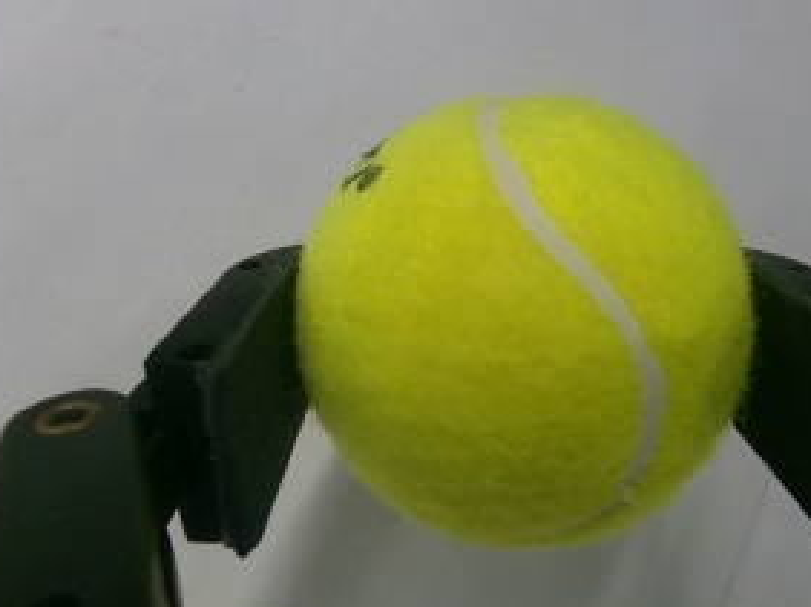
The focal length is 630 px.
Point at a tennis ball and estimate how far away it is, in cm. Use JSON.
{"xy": [527, 323], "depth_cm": 6.1}
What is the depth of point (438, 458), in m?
0.067
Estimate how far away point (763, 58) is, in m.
0.202
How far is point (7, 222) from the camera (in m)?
0.151
